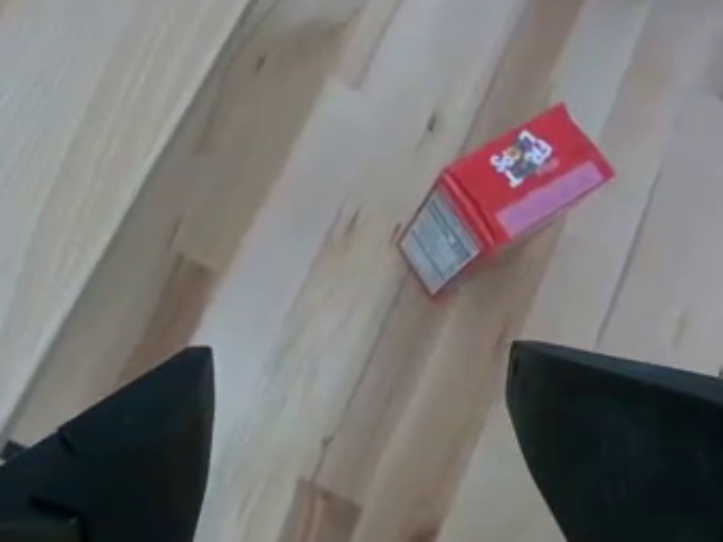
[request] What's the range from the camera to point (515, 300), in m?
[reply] 0.437 m
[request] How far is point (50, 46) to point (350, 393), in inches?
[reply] 9.7 in
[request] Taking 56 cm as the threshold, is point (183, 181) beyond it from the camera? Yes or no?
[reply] no
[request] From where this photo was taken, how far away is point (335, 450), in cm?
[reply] 40.1 cm
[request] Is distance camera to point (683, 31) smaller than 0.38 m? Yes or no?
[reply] no
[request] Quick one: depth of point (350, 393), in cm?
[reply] 41.0 cm
